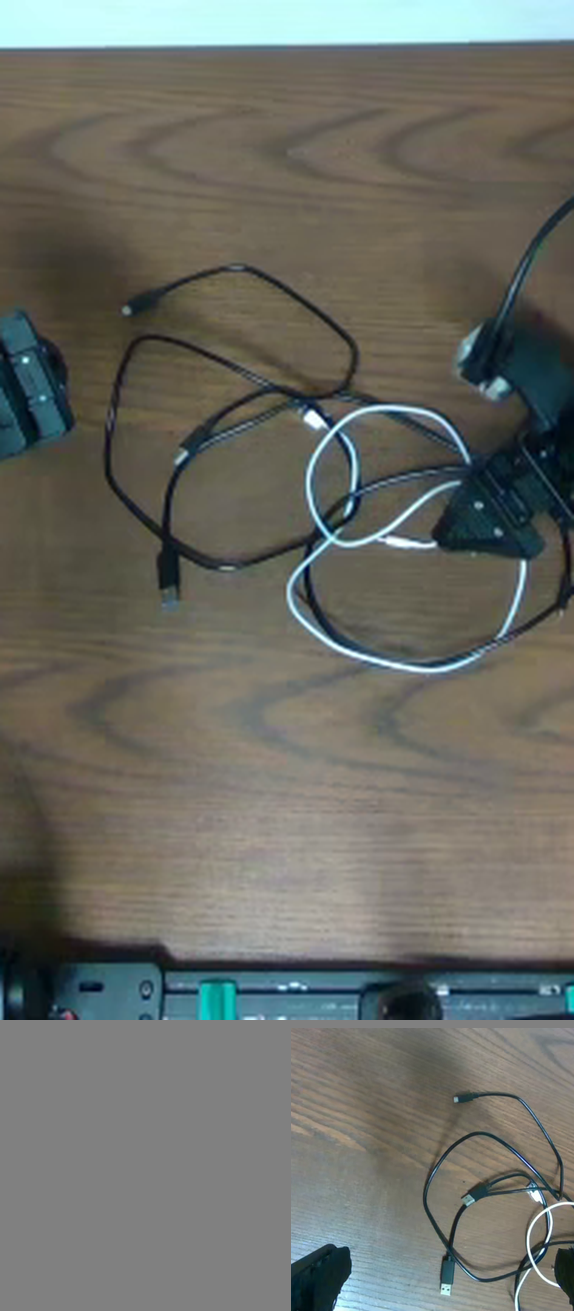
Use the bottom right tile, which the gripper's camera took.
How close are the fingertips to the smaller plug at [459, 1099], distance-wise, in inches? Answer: I'd put it at 11.0in.
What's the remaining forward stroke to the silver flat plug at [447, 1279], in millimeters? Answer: 149mm ahead.
